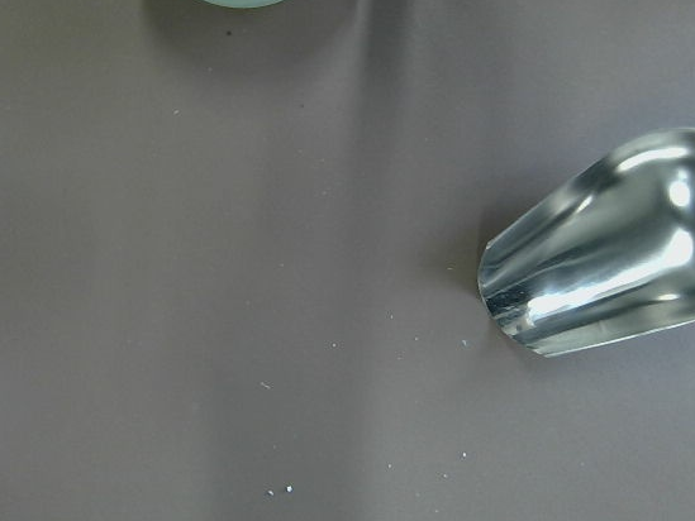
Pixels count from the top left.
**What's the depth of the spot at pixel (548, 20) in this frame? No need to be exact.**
Approximately 34 centimeters.

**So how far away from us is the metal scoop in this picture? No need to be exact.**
Approximately 31 centimeters.

